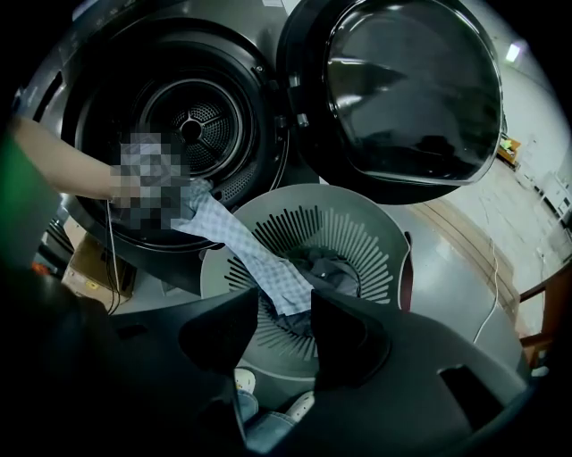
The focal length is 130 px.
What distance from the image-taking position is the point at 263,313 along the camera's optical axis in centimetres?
34.8

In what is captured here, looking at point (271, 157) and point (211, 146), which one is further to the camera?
point (211, 146)

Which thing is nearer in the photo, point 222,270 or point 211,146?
point 222,270

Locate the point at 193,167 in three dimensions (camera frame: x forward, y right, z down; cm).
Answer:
(57.4, -46.5, -30.0)

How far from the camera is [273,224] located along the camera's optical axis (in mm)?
375

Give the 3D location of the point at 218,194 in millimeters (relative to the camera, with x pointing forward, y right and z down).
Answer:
(311, -166, -80)

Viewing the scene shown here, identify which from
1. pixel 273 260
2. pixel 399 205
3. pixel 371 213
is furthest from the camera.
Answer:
pixel 399 205

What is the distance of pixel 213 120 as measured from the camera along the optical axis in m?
0.481

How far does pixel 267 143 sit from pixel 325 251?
14.90 inches

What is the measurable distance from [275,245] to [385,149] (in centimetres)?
37.1

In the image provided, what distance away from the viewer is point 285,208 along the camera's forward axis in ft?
1.136

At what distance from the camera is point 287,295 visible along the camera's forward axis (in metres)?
0.310

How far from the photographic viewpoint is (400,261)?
0.553 feet

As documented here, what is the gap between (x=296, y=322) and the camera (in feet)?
0.985

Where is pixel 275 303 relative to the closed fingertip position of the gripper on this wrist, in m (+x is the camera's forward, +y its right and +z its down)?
(0.204, -0.018, 0.141)

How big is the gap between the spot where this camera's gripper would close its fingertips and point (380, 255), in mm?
230

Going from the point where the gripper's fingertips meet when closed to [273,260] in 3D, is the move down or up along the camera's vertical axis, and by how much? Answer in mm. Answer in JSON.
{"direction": "down", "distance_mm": 28}

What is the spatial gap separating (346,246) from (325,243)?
82mm

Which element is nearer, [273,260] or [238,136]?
[273,260]

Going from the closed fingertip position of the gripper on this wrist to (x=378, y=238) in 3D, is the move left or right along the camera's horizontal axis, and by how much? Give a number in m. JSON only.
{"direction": "right", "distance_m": 0.186}

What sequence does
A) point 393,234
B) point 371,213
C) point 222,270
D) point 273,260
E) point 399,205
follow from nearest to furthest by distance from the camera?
point 393,234
point 371,213
point 222,270
point 273,260
point 399,205

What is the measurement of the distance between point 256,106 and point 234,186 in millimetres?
184

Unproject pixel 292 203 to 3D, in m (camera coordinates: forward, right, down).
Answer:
(0.336, 0.018, -0.057)

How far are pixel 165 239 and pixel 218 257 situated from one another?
0.169 m

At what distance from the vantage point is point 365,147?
17.0 centimetres

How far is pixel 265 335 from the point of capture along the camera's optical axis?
276 mm

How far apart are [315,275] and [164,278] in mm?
510
